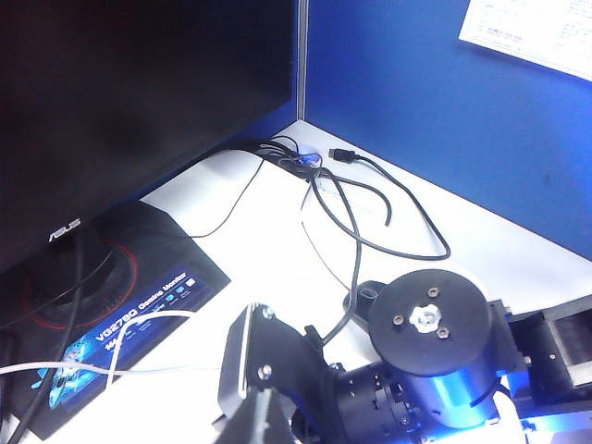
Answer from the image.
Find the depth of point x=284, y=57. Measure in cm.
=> 48.3
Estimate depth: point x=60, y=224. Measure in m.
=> 0.368
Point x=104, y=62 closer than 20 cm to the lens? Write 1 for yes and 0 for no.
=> 0
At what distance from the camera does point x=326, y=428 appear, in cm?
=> 25.1
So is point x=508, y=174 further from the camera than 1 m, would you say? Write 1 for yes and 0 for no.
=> 0
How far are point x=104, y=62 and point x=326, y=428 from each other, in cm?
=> 30.3
